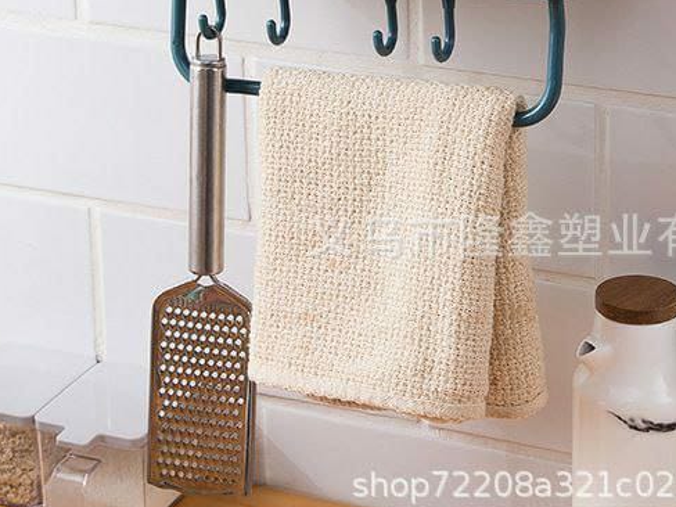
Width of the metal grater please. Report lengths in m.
My estimate is 0.06 m.

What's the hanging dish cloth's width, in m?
Close to 0.15 m.

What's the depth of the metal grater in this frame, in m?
1.50 m or so.

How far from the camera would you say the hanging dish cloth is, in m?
Its depth is about 1.37 m.

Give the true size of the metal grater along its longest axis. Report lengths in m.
I'd say 0.26 m.

